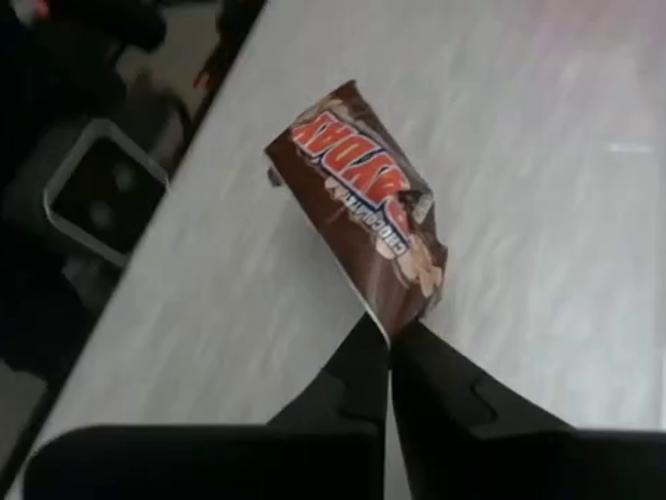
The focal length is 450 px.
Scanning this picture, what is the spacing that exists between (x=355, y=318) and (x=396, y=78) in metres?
0.110

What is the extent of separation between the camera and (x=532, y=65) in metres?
0.176

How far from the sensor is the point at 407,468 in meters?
0.087

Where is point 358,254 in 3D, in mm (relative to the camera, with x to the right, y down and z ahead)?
(6, 1, 101)

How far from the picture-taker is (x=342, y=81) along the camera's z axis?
0.205 m

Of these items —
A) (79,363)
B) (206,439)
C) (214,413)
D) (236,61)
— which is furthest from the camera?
(236,61)

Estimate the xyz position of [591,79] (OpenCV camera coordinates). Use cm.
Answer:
(9.7, -6.4, 16.4)

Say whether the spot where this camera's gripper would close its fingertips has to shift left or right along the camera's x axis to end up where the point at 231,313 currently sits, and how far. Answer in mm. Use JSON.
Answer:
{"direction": "left", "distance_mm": 51}

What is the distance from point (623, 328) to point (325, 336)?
8.8 cm

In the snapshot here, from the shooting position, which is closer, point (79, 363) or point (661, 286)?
point (661, 286)

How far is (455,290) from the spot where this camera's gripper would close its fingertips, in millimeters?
42

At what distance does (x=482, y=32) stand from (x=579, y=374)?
0.148 metres

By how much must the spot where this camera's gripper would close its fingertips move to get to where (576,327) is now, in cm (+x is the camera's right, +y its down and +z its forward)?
(5.5, 0.3, 1.7)

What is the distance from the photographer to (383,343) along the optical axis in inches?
3.39

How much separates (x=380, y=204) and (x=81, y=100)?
0.465ft

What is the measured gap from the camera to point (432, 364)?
0.250 ft

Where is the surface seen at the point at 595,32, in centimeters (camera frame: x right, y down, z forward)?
(10.5, -8.7, 17.4)

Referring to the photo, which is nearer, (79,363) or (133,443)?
(133,443)

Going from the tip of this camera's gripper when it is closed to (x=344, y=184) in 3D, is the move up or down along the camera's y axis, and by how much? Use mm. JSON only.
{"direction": "up", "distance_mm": 35}

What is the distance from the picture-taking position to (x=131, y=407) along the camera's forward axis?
0.516ft

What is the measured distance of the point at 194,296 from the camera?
0.172m

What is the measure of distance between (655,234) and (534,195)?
0.121 feet

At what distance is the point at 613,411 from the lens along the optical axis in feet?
0.372

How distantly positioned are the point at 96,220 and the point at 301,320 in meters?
0.090

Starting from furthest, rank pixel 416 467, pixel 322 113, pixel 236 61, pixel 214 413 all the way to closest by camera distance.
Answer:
1. pixel 236 61
2. pixel 214 413
3. pixel 322 113
4. pixel 416 467

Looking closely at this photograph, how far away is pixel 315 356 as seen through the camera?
0.146 m
